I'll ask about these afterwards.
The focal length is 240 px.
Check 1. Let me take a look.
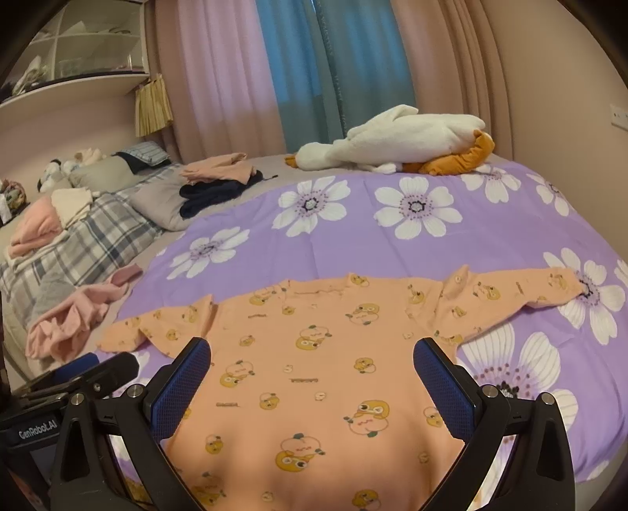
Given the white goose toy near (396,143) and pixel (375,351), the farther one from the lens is the white goose toy near (396,143).
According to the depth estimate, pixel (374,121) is 65.8 cm from the camera.
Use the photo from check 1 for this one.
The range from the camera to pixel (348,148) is 78.1 cm.
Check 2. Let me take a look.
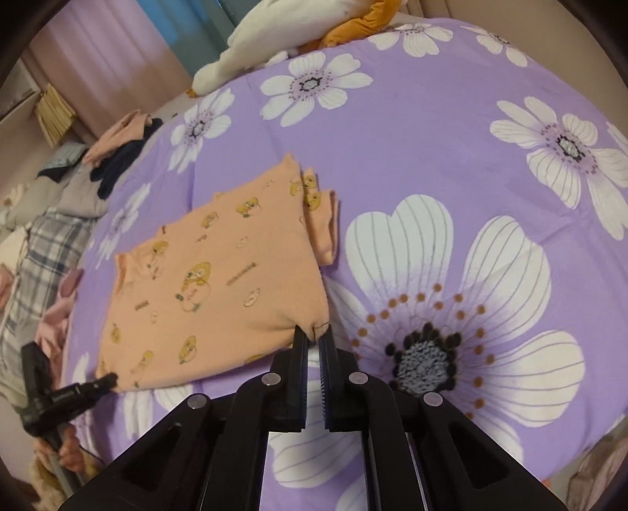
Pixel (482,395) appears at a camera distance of 10.3 cm.
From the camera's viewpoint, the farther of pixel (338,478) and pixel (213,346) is pixel (213,346).
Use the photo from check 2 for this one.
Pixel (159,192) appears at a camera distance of 45.1 cm.
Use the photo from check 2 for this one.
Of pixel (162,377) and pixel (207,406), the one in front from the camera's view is pixel (207,406).
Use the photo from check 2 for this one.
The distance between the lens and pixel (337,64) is 37.9 cm.
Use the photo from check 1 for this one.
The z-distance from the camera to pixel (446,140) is 57.5 cm.
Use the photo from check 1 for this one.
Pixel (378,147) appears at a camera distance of 68.8 cm.
